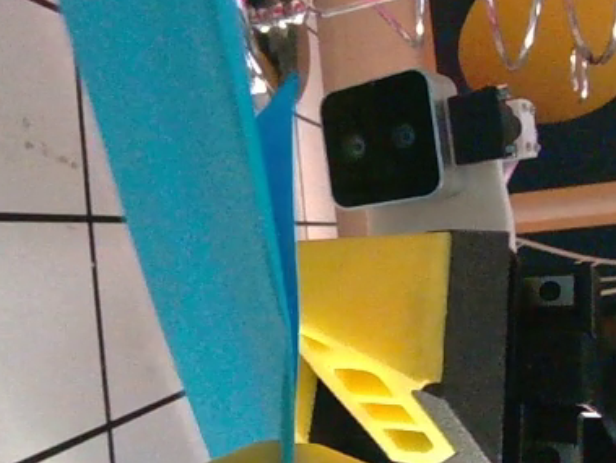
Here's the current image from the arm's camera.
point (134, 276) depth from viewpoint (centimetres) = 33.5
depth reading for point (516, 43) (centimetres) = 68.9
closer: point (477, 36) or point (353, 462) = point (353, 462)
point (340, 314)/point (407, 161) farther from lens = point (407, 161)
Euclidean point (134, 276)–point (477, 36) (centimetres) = 51.2
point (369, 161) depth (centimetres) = 20.4
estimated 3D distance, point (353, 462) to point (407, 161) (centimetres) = 13.0
